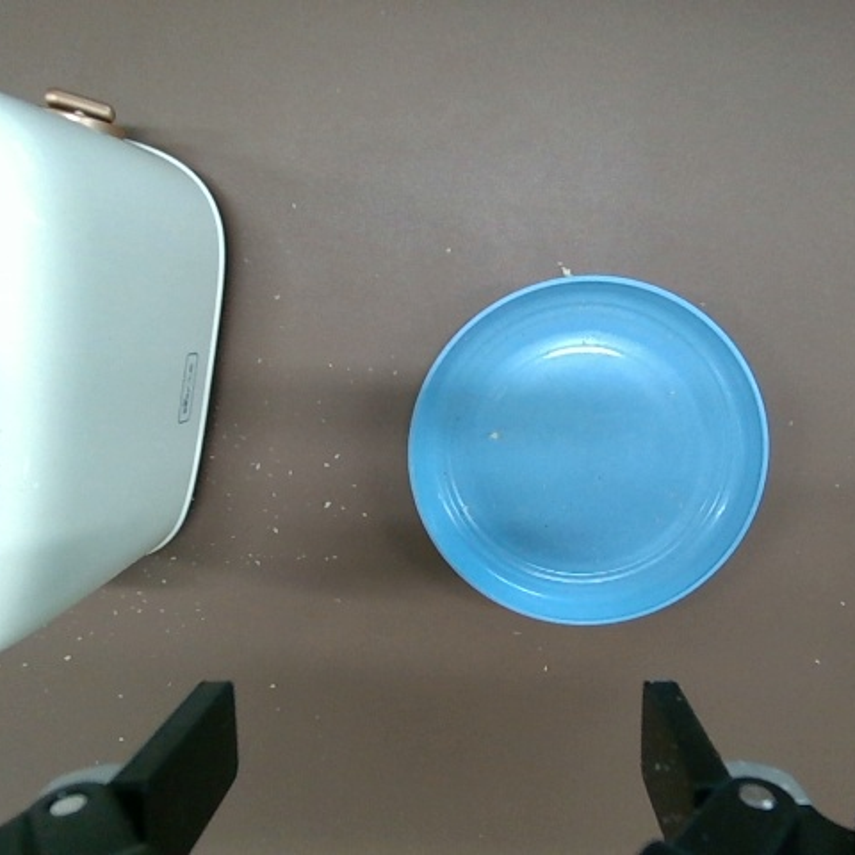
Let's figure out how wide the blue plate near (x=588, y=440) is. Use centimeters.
About 19.8 cm
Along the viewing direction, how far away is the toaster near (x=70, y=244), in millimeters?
About 243 mm
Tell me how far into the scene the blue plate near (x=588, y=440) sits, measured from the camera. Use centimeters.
About 39.9 cm
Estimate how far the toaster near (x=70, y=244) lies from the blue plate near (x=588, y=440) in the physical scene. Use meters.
About 0.269 m
